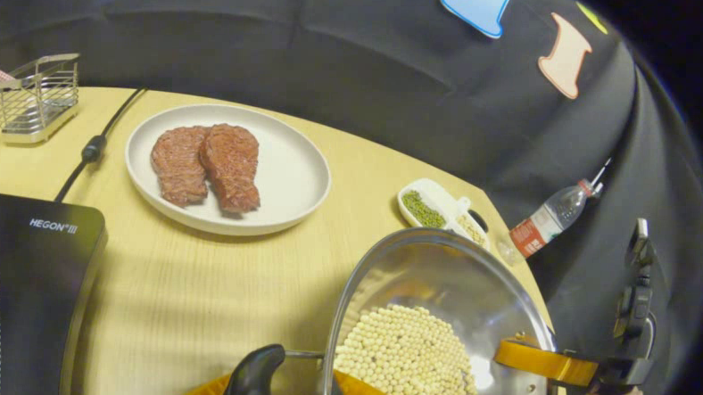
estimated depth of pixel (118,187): 8.1 in
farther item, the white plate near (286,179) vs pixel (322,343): The white plate near (286,179)
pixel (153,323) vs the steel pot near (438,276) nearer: Pixel (153,323)
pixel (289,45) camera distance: 16.6 in
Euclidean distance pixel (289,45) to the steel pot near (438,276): 17.8 in
